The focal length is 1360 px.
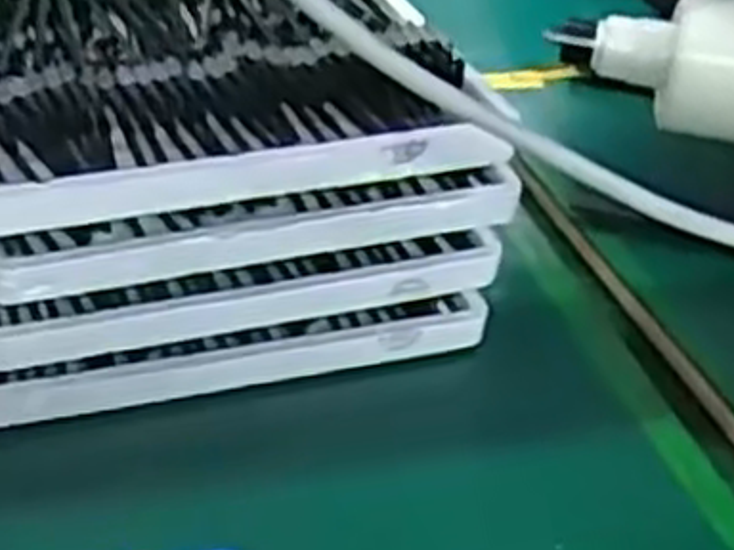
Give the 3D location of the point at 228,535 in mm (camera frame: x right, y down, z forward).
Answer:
(-57, 106, 554)

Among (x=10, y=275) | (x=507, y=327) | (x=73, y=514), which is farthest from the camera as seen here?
(x=507, y=327)

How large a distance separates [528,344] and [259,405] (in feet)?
0.395

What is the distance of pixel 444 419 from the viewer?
0.569m

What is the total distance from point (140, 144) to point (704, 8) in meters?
0.304

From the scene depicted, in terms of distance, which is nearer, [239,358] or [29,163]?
[29,163]

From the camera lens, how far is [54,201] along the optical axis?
0.484 metres

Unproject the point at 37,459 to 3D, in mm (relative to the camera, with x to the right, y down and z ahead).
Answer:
(-130, 73, 531)

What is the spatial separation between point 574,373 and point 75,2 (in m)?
0.262

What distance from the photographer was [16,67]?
0.516 m

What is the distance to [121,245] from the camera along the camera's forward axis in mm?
511

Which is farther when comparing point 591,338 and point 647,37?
point 647,37

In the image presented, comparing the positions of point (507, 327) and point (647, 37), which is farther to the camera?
point (647, 37)

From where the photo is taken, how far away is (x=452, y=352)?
586 millimetres

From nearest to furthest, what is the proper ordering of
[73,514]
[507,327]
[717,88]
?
[73,514], [507,327], [717,88]

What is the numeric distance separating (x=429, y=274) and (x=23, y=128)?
0.179m

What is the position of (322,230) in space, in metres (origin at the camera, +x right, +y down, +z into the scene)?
(-0.018, -0.018, 0.533)

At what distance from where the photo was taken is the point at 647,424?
1.877 ft

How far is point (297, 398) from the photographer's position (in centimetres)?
57.3

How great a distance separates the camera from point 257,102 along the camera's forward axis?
0.533 m

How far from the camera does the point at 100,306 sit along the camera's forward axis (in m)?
0.525

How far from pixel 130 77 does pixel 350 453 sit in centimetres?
17.8

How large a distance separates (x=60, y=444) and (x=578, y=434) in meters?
0.210
